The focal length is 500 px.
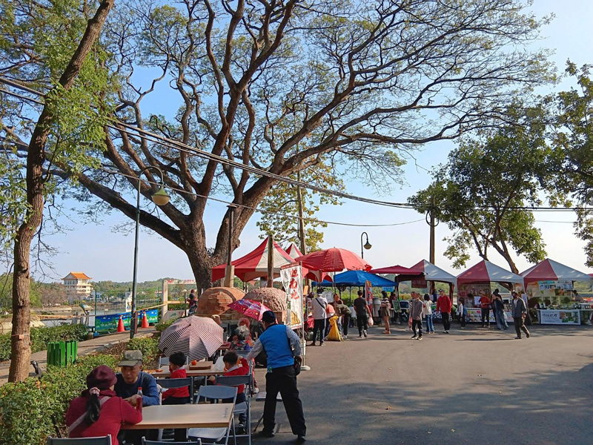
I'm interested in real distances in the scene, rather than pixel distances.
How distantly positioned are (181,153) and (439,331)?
12.7 m

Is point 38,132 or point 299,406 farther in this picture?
point 38,132

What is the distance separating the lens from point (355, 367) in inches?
457

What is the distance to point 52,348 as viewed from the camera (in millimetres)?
13094

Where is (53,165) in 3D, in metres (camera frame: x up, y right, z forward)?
(1.05, -4.43, 9.08)

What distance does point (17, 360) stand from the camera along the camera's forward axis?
770 cm

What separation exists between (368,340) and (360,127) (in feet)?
34.1

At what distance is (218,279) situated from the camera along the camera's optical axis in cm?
1938

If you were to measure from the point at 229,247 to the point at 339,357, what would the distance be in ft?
23.8

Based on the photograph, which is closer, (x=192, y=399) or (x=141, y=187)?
(x=192, y=399)

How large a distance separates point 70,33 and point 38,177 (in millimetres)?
2986

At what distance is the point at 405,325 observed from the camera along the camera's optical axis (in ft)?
74.2

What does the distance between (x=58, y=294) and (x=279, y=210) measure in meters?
48.1

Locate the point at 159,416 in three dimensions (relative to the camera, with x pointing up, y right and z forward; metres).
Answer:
(-1.96, -1.38, 5.03)

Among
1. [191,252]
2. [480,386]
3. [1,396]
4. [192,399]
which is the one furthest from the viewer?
[191,252]

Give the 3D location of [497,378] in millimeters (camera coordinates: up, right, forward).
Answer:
(-3158, 4073, 10078)

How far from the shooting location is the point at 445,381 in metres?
9.85

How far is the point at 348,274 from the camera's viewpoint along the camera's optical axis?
2405cm

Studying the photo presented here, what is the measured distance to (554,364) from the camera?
1169cm

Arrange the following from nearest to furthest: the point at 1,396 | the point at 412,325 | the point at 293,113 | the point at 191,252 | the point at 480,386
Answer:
the point at 1,396, the point at 480,386, the point at 412,325, the point at 191,252, the point at 293,113

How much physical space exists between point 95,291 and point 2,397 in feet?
77.0

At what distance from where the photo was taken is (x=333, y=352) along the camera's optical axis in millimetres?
14047

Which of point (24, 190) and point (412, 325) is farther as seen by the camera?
point (412, 325)
